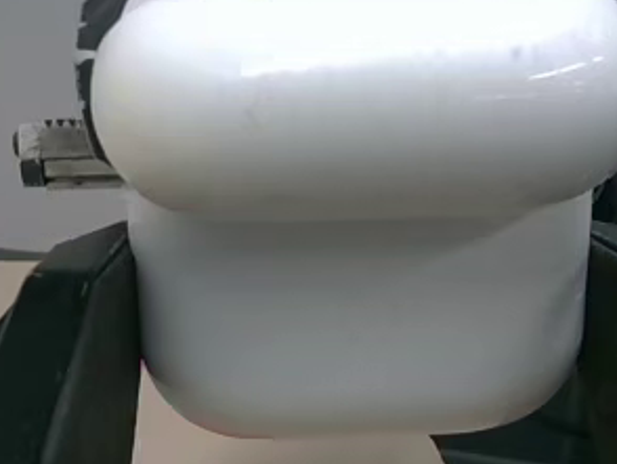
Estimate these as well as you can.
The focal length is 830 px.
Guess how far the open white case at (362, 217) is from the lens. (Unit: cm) 8
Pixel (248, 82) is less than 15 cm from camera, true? yes
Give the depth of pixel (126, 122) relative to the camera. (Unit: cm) 7
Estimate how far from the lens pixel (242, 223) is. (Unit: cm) 8
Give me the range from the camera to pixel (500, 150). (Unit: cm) 7
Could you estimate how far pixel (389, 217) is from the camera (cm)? 8
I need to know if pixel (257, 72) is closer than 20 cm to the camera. yes
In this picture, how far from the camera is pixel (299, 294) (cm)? 9
